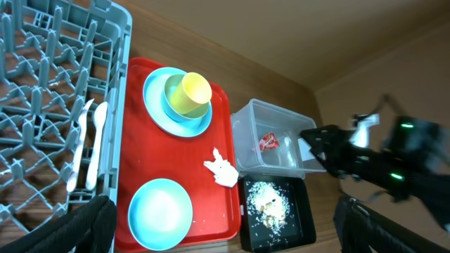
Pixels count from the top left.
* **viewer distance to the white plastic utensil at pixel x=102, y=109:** 40 cm
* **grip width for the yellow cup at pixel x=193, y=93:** 6 cm
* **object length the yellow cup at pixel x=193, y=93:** 10 cm
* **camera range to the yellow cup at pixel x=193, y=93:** 48 cm
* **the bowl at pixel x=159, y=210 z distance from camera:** 43 cm
